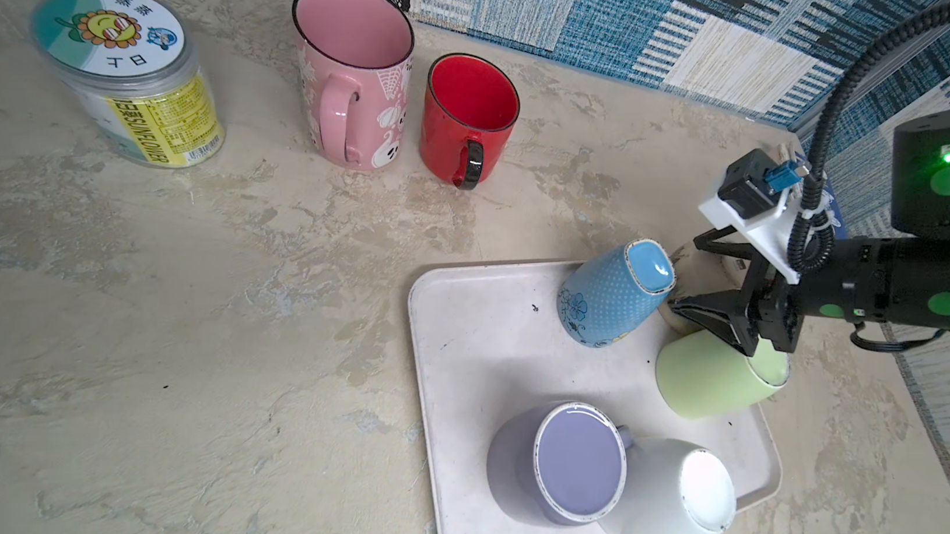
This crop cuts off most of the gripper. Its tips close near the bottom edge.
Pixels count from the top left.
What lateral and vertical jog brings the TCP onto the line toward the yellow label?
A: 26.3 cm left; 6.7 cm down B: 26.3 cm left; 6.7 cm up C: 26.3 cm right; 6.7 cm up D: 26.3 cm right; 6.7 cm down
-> B
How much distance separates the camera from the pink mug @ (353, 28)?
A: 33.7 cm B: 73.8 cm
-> A
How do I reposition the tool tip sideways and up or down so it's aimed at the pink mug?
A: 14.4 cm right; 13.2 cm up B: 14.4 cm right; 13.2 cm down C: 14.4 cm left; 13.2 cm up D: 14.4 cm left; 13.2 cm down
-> C
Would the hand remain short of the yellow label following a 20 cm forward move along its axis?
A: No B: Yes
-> B
